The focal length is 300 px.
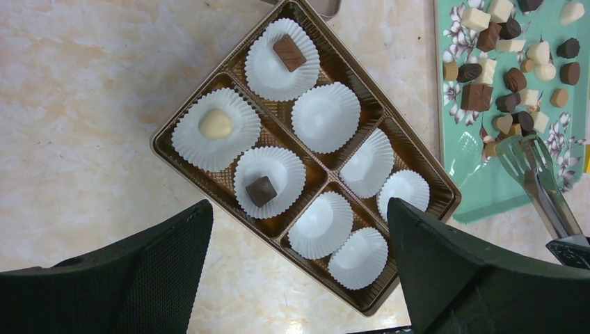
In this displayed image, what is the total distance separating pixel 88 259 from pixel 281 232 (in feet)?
0.818

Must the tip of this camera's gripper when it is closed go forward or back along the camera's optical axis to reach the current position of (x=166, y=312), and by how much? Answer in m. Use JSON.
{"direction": "back", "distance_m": 0.052}

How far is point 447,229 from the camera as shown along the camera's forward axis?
10.1 centimetres

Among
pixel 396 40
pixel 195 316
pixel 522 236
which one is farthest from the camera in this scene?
pixel 522 236

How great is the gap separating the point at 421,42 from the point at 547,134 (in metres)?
0.298

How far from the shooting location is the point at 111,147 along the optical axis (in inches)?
11.64

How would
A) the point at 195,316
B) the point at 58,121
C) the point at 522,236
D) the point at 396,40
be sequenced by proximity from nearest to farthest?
the point at 58,121, the point at 195,316, the point at 396,40, the point at 522,236

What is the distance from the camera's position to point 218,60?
316 millimetres

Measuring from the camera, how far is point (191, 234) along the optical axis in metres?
0.119

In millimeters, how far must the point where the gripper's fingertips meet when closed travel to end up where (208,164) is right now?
183

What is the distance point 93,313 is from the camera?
63 mm

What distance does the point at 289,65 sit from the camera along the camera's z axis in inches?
12.92

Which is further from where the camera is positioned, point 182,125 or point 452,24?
point 452,24

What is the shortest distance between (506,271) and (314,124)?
0.302 metres

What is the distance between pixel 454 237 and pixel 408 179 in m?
0.308

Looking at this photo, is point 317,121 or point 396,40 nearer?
point 317,121

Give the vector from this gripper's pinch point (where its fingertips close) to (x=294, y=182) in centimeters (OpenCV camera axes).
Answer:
(-0.6, -0.2, 18.8)

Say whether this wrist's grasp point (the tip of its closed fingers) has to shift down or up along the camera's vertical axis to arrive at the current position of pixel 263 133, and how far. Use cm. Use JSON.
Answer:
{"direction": "up", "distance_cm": 5.5}

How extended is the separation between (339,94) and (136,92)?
214 millimetres

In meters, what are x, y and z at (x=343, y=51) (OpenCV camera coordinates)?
(0.044, -0.117, 0.302)

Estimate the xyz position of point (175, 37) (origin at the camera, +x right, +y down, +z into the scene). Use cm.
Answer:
(-12.5, -13.0, 30.0)

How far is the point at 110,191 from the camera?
0.301 meters

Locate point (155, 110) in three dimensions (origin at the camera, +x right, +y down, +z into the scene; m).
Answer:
(-0.147, -0.058, 0.304)

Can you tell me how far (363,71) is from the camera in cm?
31.0

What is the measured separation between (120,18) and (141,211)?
0.623 ft

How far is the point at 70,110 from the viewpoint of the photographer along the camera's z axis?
0.918 feet

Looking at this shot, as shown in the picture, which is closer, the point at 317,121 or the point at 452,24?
the point at 317,121
